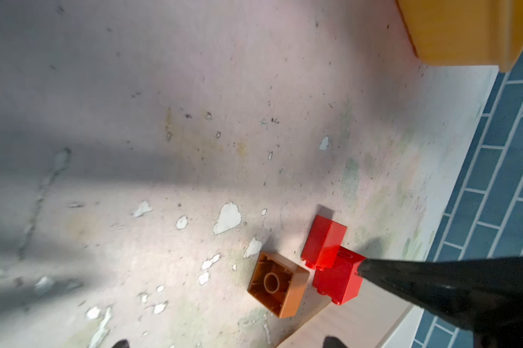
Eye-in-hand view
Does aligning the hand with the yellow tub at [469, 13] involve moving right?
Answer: yes
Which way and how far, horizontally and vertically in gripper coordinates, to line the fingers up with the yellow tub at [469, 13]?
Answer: right 16 cm, up 12 cm
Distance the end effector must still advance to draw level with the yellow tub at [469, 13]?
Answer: 14 cm
